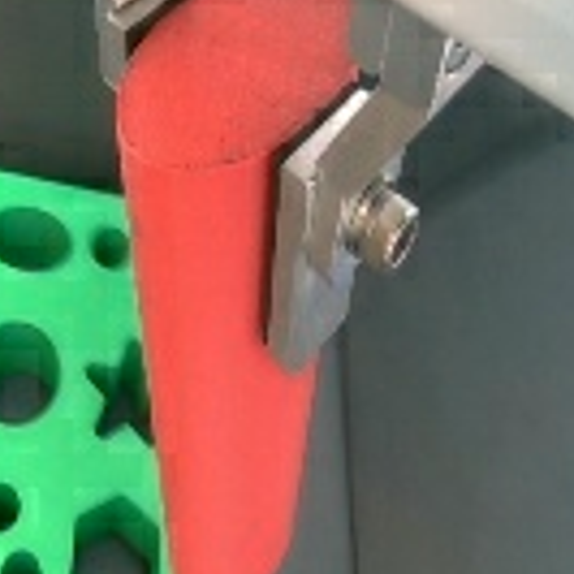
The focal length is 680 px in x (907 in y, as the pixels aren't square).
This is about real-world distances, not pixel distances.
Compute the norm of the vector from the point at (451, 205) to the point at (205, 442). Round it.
about 38 cm
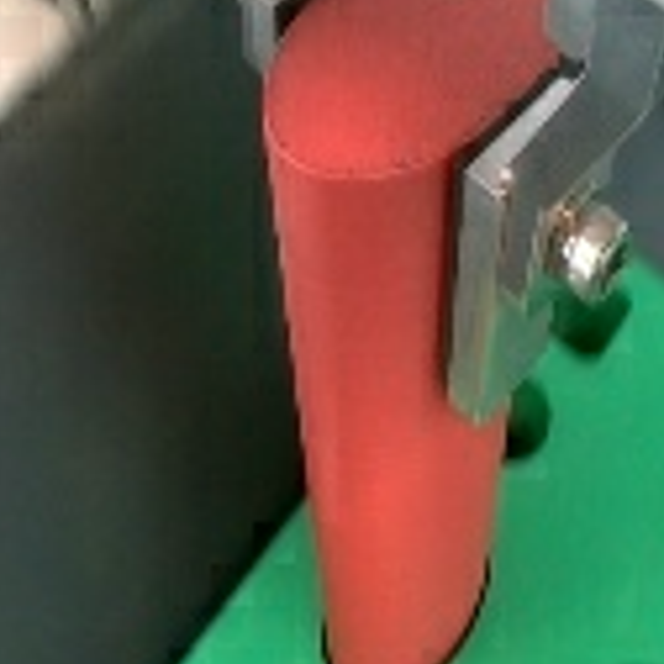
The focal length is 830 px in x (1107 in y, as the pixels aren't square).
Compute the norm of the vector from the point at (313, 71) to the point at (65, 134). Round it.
about 9 cm
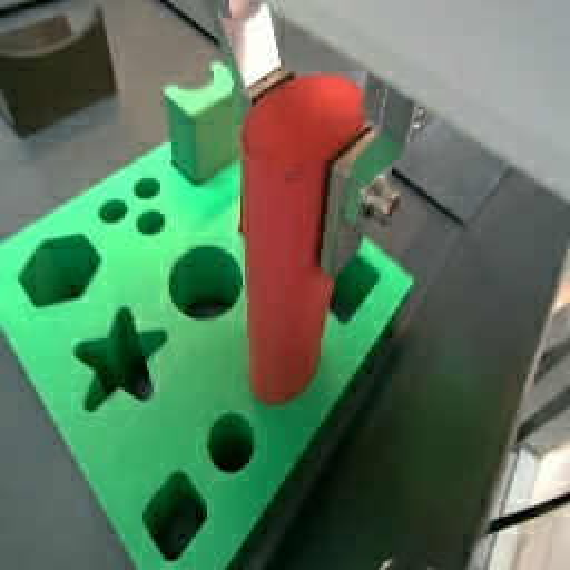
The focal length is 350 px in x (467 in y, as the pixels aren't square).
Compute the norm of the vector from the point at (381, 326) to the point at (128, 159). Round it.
about 30 cm
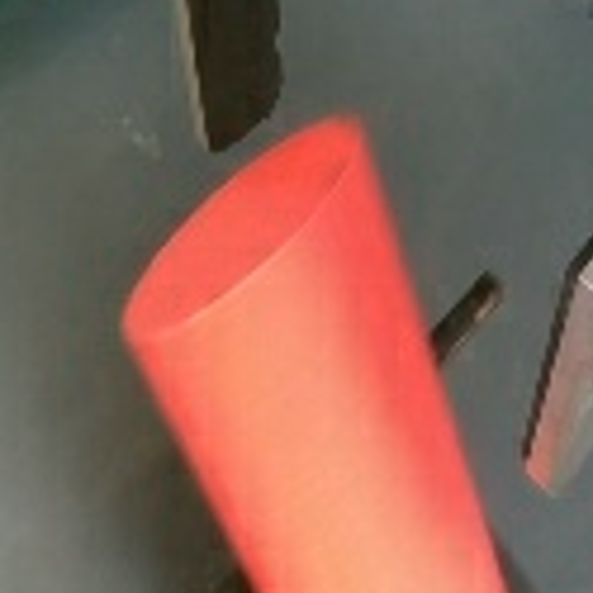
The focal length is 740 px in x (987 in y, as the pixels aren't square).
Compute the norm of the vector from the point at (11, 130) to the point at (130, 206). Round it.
about 4 cm
